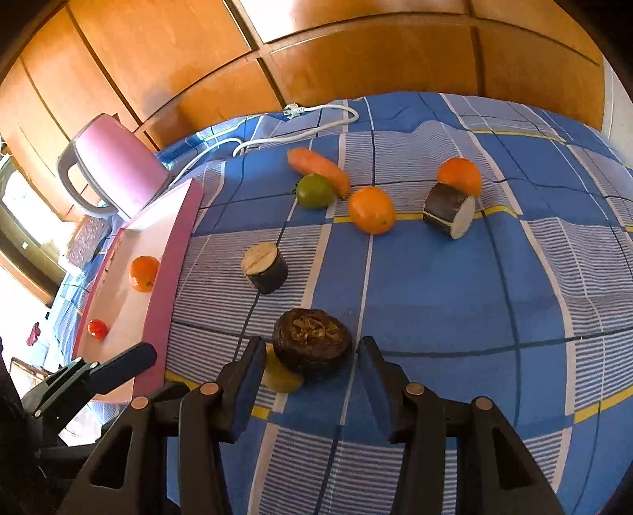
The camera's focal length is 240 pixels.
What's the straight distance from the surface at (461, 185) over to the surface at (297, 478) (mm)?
about 216 mm

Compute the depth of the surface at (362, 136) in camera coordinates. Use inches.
about 10.2 in

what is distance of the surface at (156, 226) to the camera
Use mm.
about 320 mm

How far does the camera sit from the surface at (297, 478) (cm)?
about 9.7 cm

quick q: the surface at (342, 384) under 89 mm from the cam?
no

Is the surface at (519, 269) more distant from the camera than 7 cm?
yes

